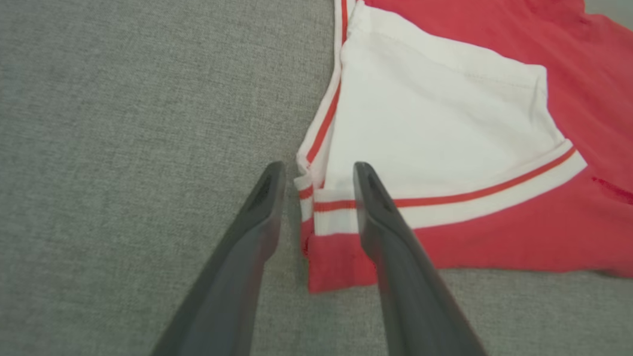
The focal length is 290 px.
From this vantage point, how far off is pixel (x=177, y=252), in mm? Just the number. 114
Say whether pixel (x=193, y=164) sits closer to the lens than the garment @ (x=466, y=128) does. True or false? True
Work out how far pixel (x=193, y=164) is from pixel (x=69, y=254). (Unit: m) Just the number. 0.054
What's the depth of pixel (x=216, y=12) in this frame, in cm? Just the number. 14.9
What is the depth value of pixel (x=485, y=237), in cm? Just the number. 14.2
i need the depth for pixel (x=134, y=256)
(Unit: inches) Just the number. 4.3
